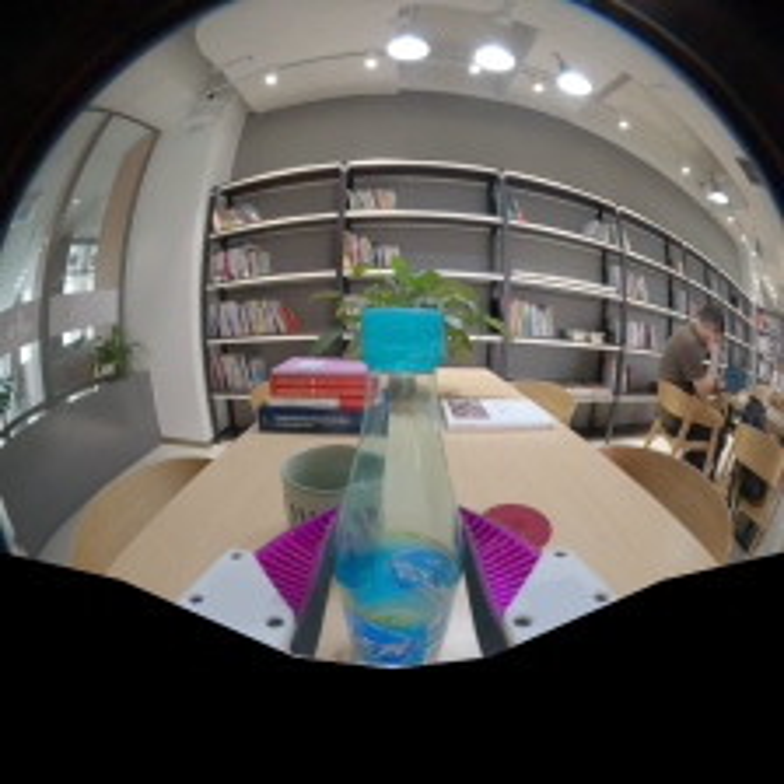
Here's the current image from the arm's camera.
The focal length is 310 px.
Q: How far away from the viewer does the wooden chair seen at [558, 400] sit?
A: ~97.6 centimeters
